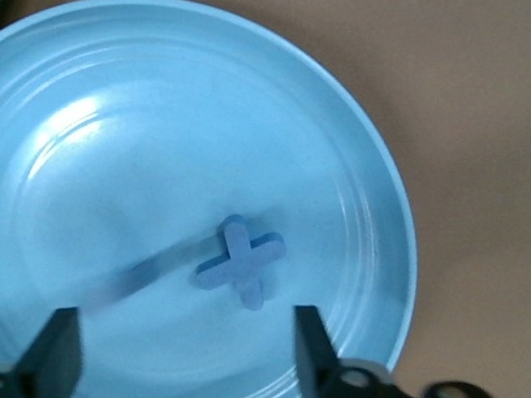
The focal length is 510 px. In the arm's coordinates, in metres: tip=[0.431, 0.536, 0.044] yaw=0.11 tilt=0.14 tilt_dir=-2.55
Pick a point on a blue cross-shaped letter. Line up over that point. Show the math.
Blue cross-shaped letter: pixel (236, 268)
Spot straight below the gripper: (201, 280)
Gap right in the image ≈ 0.014 m
Gap up in the image ≈ 0.006 m
Image right, in the arm's axes = (cos(yaw), sin(yaw)) = (cos(0.11), sin(0.11)) = (0.994, 0.110)
Image up, in the arm's axes = (-sin(yaw), cos(yaw)) = (-0.110, 0.994)
Move = gap right × image right + gap up × image up = 0.014 × (0.994, 0.110) + 0.006 × (-0.110, 0.994) = (0.013, 0.008) m
Target = tip + move = (0.431, 0.536) + (0.013, 0.008) = (0.444, 0.544) m
Distance to move = √(0.013² + 0.008²) = 0.015 m
Already lined up (within 0.02 m)? 0.015 < 0.02, so yes
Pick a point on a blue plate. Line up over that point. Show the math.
Blue plate: pixel (94, 139)
Spot straight below the gripper: (201, 280)
Gap right in the image ≈ -0.043 m
Gap up in the image ≈ 0.053 m
Image right, in the arm's axes = (cos(yaw), sin(yaw)) = (cos(0.11), sin(0.11)) = (0.994, 0.110)
Image up, in the arm's axes = (-sin(yaw), cos(yaw)) = (-0.110, 0.994)
Move = gap right × image right + gap up × image up = -0.043 × (0.994, 0.110) + 0.053 × (-0.110, 0.994) = (-0.049, 0.048) m
Target = tip + move = (0.431, 0.536) + (-0.049, 0.048) = (0.382, 0.584) m
Distance to move = √((-0.049)² + 0.048²) = 0.069 m
Already lined up (within 0.02 m)? 0.069 ≥ 0.02, so no
